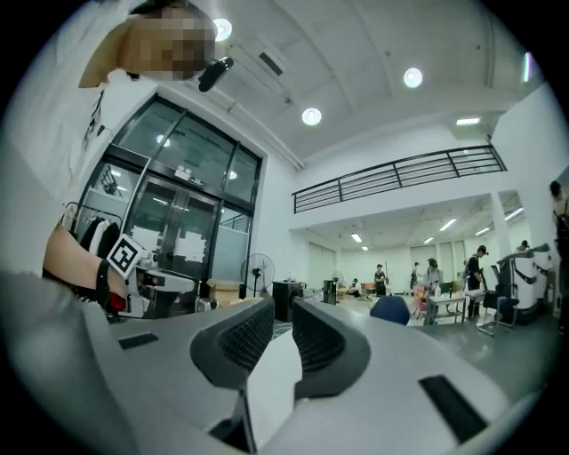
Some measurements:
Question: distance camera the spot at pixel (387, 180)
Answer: Roughly 262.2 cm from the viewpoint.

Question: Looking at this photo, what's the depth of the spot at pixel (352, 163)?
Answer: I'd say 329.3 cm.

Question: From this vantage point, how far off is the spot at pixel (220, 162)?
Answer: About 295.2 cm.

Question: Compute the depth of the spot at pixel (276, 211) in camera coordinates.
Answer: Somewhere near 364.8 cm.

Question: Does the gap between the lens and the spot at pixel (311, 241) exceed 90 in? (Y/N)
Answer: Y

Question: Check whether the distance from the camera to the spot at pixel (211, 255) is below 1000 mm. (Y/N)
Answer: N

